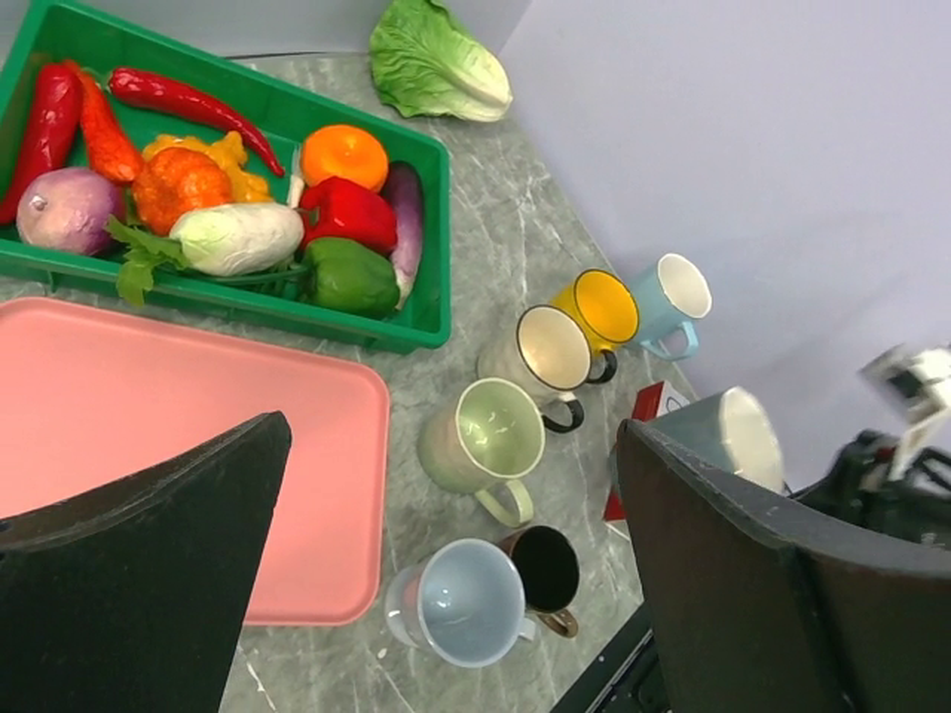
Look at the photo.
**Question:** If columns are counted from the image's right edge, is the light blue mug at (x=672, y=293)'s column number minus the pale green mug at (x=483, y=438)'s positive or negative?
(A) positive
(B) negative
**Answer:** B

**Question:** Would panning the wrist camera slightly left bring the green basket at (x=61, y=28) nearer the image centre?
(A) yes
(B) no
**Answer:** A

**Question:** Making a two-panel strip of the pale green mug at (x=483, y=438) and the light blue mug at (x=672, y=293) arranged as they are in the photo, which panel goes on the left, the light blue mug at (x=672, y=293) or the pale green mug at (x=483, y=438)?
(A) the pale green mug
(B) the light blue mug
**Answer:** A

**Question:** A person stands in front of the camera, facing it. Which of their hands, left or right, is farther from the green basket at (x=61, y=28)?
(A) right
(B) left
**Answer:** B

